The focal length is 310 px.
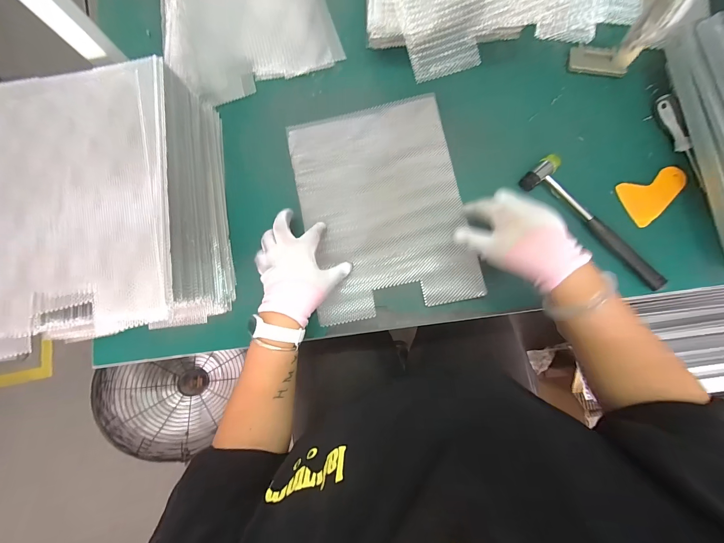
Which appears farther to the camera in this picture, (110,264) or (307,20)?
(307,20)

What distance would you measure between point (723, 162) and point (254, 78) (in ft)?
2.24

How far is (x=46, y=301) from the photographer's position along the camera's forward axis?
1.207 ft

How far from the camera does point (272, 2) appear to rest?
1.821 ft

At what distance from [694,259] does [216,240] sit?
71.4 centimetres

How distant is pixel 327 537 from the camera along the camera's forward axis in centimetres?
19.9

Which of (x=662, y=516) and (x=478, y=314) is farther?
(x=478, y=314)

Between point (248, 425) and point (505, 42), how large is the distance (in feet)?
2.28

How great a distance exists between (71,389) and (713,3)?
7.170 feet

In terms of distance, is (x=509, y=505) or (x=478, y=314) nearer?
(x=509, y=505)

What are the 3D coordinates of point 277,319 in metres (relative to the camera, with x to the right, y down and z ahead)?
(-0.106, 0.059, 0.382)

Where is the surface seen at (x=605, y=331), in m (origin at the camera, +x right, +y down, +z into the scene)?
(0.257, 0.063, 0.325)

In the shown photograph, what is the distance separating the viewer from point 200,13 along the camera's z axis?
55.0 cm

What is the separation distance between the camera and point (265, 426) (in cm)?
36.7

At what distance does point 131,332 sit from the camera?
1.691 feet

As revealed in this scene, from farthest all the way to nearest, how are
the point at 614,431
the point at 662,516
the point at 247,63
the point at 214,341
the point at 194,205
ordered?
the point at 214,341
the point at 247,63
the point at 194,205
the point at 614,431
the point at 662,516

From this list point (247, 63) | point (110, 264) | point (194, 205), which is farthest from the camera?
point (247, 63)

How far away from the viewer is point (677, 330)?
752 mm

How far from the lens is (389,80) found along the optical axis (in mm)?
528

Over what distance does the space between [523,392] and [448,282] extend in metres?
0.17

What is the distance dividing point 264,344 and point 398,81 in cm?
47.8

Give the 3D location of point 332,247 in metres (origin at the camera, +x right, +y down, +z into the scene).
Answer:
(-0.046, -0.037, 0.480)

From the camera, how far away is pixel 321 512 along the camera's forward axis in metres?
0.22
